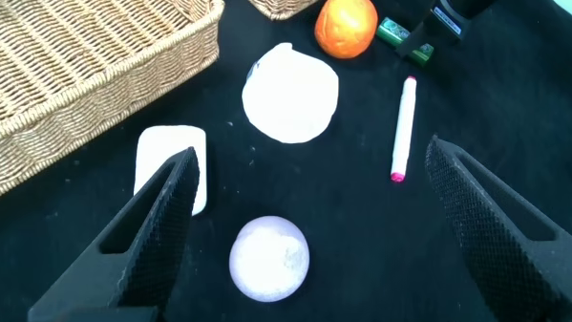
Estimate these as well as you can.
Depth to the surface at (562, 257), please. (in cm)
Approx. 7.4 cm.
Can you tell how far the surface at (436, 28) is from the camera? (in cm)
Approx. 36.5 cm.
what's the real distance the surface at (325, 47) to the surface at (293, 208)
(in cm)
Approx. 20.8 cm.
How far apart, point to point, are the surface at (436, 28) and the surface at (562, 257)? (in cm)
Approx. 36.0 cm.
How far back from the lens is the surface at (325, 47)? (in cm)
Approx. 38.4 cm.
